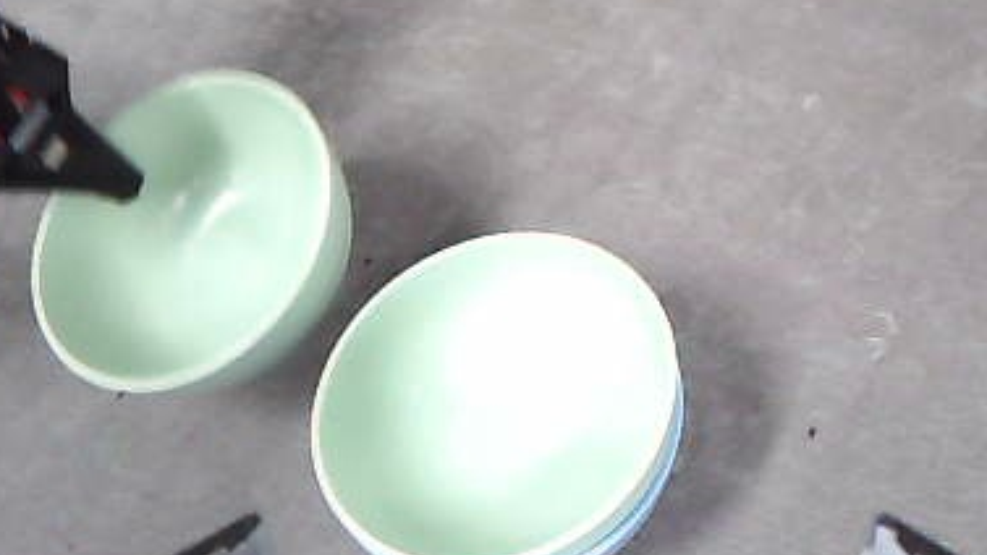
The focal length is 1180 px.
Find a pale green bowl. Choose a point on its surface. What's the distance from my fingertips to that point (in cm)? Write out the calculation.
Where the fingertips would meet: pixel (569, 545), depth ≈ 13.4 cm
Pale green bowl: pixel (192, 284), depth ≈ 52.9 cm
Ahead = object depth − fingertip depth = 52.9 − 13.4 = 39.5 cm
Right of the fingertips ≈ -16.9 cm
Down from the fingertips ≈ -4.1 cm
Straight-line distance = √(ahead² + right² + down²) = √(39.5² + (-16.9)² + (-4.1)²) = 43.2 cm
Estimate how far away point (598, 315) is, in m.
0.461
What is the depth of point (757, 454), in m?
0.463
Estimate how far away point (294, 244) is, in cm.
53.7
